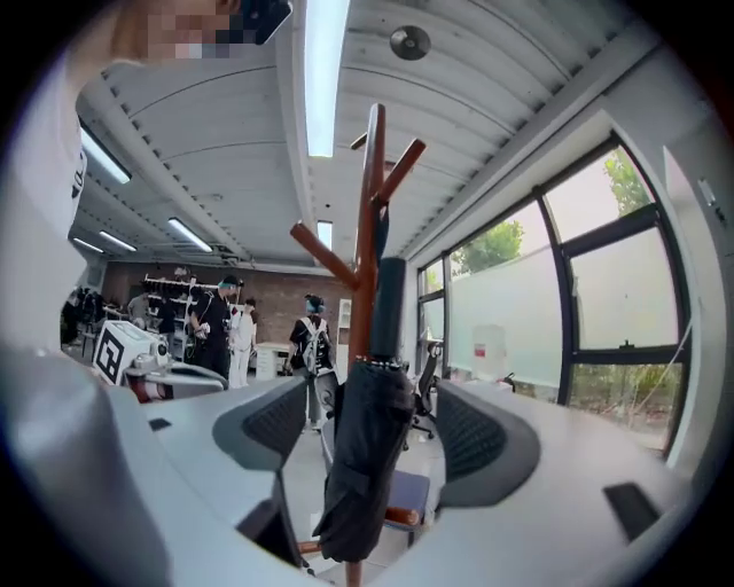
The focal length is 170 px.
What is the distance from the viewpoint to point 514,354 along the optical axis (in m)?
1.407

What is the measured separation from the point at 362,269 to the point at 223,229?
13.528 feet

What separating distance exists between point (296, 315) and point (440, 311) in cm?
333.9

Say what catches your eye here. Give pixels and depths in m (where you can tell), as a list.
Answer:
- pole (365, 231): 0.203 m
- umbrella (365, 460)

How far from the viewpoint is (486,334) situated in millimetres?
1150

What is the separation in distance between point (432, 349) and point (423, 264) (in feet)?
7.027

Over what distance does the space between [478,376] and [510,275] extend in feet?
3.733

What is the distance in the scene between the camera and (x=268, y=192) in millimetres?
1973

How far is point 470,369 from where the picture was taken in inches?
78.58

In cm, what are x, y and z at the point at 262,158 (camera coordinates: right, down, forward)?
(-117.0, -149.1, 144.0)

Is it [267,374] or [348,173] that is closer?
[348,173]

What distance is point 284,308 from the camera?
13.543 feet

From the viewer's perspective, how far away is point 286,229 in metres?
2.912

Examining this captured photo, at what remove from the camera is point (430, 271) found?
3412 mm

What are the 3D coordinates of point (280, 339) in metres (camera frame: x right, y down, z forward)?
(-2.205, 1.155, 3.999)

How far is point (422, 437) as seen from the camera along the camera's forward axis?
62.21 inches

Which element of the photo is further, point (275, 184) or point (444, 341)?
point (444, 341)

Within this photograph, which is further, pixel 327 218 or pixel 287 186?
pixel 327 218
